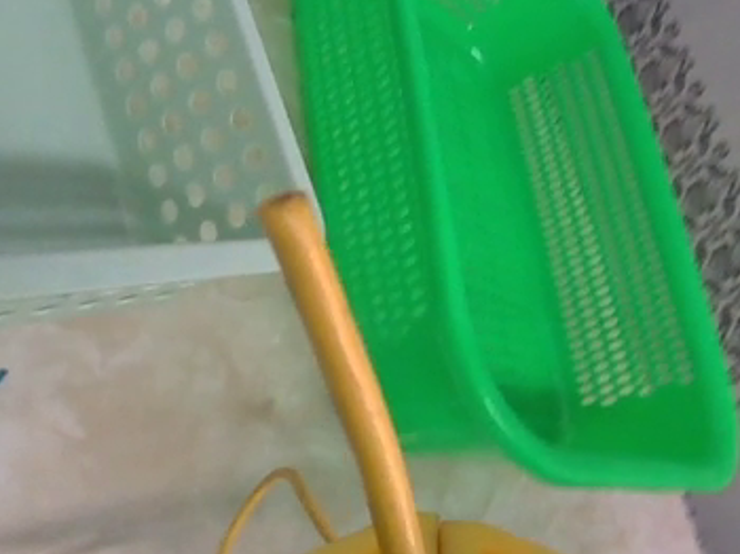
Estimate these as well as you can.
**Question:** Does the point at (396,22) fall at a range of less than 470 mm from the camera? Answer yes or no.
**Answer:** Yes

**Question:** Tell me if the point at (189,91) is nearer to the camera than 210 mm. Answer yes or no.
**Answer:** No

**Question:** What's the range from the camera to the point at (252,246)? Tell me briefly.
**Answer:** About 250 mm.

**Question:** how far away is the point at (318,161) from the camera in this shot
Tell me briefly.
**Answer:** Estimated at 404 mm.

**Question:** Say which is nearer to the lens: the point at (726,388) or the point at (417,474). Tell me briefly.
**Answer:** Going with the point at (417,474).

